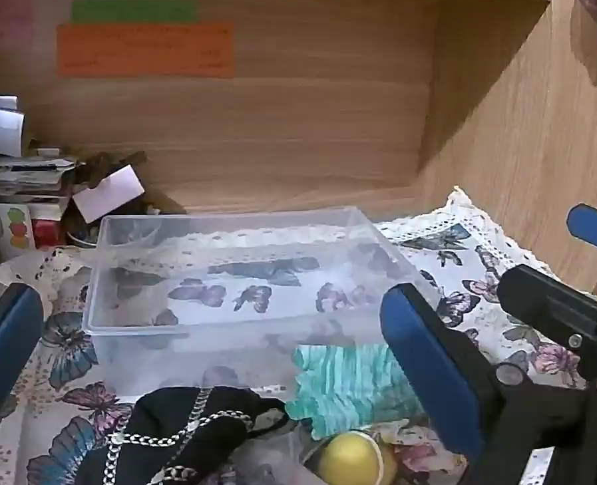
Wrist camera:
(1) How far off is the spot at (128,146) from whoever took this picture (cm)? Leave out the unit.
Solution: 44.1
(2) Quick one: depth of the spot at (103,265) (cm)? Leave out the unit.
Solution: 29.5
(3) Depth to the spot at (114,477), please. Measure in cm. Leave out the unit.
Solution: 16.9
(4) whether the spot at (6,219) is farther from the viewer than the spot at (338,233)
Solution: No
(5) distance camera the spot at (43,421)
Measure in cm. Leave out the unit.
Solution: 22.0
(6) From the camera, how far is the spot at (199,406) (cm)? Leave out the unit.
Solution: 21.6
